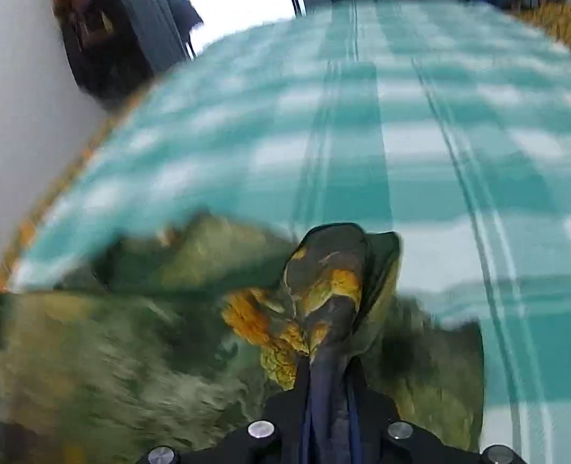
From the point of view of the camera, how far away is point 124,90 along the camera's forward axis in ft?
6.842

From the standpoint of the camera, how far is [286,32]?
1.017 metres

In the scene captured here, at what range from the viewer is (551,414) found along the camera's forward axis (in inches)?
4.92

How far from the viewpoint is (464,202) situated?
27.2cm

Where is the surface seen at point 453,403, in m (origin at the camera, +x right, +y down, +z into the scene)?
(0.087, 0.088, 0.138)

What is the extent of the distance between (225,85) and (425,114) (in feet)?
1.648

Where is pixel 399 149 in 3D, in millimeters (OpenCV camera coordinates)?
(127, -98, 355)

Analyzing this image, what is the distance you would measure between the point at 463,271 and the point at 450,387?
0.352 ft

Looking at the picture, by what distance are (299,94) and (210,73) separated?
462 mm

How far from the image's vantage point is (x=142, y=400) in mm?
210

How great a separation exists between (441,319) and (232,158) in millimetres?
345

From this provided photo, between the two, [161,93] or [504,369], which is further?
[161,93]

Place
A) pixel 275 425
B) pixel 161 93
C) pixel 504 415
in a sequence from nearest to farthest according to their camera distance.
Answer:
1. pixel 275 425
2. pixel 504 415
3. pixel 161 93

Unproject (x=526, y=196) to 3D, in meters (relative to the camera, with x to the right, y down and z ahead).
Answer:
(0.228, -0.043, 0.254)

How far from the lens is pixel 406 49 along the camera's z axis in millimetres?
622

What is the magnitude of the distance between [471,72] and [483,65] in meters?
0.062

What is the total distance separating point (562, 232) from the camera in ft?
0.699

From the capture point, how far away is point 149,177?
0.501 meters

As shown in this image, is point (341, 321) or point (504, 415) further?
point (504, 415)

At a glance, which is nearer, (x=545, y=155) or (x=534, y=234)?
(x=534, y=234)

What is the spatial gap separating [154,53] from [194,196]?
7.691 ft

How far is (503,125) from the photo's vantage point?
34.5cm

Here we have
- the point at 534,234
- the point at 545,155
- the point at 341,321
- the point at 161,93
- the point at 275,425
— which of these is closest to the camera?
the point at 275,425
